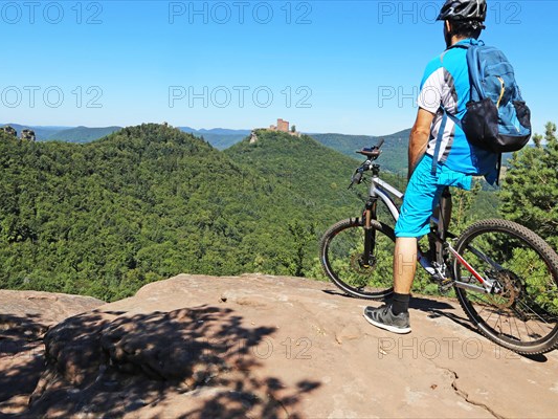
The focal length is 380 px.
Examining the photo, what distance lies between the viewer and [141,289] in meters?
4.18

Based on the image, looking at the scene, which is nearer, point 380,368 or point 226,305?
point 380,368

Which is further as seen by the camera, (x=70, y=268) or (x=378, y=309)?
(x=70, y=268)

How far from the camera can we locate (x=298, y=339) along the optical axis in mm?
2583

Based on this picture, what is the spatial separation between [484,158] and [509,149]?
0.21 meters

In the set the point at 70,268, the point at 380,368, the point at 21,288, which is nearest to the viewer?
the point at 380,368

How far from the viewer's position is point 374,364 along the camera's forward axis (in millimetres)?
2357

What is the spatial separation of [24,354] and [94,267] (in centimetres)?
4717

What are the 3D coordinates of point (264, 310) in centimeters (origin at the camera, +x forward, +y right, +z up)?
(307, -12, -82)

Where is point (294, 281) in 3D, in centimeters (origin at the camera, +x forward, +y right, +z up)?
(479, 20, -91)

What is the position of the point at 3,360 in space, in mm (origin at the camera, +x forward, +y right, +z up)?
(4019, -2984, -1640)

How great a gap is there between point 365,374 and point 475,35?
7.52 ft

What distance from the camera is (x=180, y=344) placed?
8.32ft

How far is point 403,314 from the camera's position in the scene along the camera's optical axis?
2.73 m

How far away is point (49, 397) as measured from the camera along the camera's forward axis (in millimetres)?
2499

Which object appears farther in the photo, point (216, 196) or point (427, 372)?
point (216, 196)

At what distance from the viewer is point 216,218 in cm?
6678

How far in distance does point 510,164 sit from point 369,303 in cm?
841

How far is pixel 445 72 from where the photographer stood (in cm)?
241

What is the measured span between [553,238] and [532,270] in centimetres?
236

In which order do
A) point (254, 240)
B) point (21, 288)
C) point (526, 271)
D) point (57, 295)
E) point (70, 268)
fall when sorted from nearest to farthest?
point (526, 271)
point (57, 295)
point (21, 288)
point (70, 268)
point (254, 240)

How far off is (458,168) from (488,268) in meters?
0.87

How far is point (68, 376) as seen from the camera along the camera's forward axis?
2.75 m
